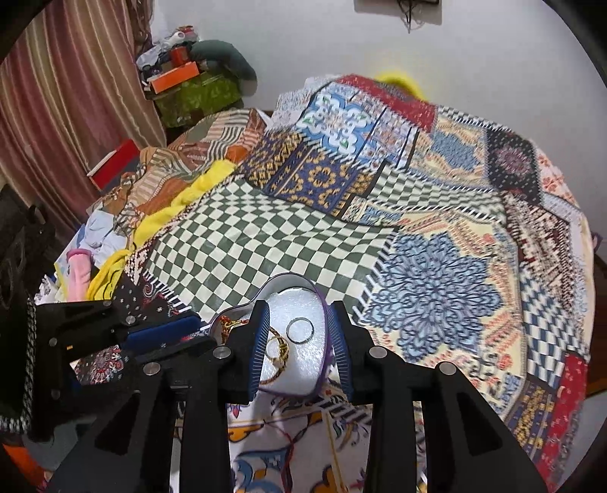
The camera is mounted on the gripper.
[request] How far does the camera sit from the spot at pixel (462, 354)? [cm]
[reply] 13.2 centimetres
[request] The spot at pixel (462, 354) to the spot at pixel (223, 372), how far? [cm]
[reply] 16.9 centimetres
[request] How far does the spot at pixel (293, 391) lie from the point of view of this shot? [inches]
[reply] 5.5 inches
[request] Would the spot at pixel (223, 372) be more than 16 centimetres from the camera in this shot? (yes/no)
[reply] No
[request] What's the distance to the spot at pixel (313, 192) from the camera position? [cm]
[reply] 33.0 centimetres
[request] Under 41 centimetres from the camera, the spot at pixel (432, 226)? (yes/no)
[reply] Yes
